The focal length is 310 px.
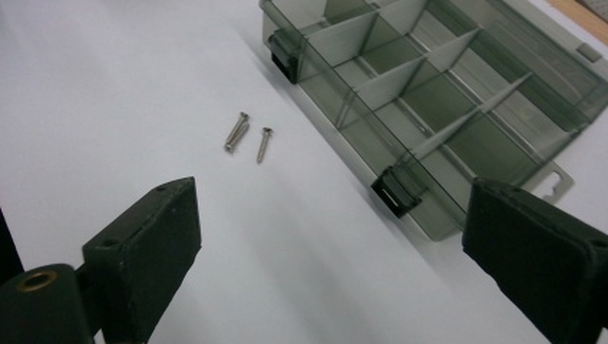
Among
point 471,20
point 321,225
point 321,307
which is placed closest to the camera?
point 321,307

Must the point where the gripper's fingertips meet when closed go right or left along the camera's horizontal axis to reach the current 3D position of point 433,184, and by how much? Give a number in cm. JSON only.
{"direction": "right", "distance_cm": 5.7}

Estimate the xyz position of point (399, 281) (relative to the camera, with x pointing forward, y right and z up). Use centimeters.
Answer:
(17.3, 5.4, -6.1)

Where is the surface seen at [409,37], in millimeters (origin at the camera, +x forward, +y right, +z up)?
(268, 92, 117)

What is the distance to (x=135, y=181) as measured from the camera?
6.93 inches

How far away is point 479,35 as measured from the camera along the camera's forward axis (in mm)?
224

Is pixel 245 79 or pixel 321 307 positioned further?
pixel 245 79

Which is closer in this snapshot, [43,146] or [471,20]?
[43,146]

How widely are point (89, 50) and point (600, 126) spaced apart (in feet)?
1.314

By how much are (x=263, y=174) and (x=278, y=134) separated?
32mm

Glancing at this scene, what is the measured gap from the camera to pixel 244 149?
0.642 ft

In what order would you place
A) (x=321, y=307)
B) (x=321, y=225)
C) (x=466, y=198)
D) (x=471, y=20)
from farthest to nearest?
(x=471, y=20) → (x=466, y=198) → (x=321, y=225) → (x=321, y=307)

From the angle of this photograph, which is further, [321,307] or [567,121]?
[567,121]

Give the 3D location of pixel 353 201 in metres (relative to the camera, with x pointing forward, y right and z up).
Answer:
(0.191, 0.031, -0.018)

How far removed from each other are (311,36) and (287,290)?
5.91 inches

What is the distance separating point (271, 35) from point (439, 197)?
0.476 feet

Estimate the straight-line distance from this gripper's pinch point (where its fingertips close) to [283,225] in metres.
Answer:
0.072

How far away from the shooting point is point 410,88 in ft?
0.725

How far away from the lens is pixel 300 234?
0.177 m

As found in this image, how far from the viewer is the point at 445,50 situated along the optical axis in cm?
21.4

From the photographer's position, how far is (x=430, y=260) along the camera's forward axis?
0.596ft

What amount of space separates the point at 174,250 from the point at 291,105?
0.512 ft

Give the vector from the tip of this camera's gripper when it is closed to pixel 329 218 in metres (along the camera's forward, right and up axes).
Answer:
(0.072, 0.007, -0.019)

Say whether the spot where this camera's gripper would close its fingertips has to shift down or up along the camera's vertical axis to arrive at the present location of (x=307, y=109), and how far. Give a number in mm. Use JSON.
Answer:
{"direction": "up", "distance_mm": 52}

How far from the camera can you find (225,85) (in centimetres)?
21.7

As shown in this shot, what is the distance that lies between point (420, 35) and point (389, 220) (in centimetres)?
17.5

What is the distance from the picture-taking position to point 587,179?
23.1 cm
